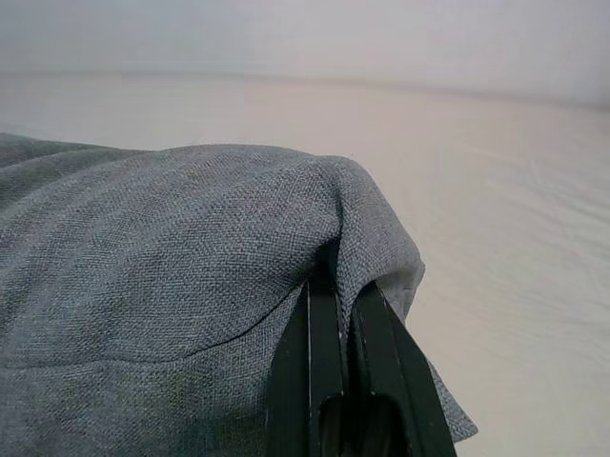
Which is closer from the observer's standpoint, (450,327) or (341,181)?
(341,181)

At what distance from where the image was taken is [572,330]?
1.375ft

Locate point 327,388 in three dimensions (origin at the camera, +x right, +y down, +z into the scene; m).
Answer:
(0.004, 0.029, 0.067)

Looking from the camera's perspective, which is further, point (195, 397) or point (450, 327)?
point (450, 327)

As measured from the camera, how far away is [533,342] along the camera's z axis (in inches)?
15.84

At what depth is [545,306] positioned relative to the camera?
1.446 ft

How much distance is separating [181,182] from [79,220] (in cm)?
3.3

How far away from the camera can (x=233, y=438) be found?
93 mm

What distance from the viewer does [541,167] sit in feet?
2.184

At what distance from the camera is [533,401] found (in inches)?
13.98

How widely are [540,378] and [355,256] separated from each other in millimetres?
380

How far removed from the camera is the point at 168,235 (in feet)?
0.333

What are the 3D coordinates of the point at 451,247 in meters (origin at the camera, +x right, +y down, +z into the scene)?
(0.189, 0.030, 0.497)

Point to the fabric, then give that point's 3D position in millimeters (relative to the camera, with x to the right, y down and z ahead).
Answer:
[191,258], at (-28, 9, 96)

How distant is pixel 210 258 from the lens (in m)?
0.095

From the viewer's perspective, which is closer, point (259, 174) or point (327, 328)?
point (327, 328)

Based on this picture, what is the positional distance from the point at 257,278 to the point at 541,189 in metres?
0.653

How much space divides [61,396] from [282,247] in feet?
0.219
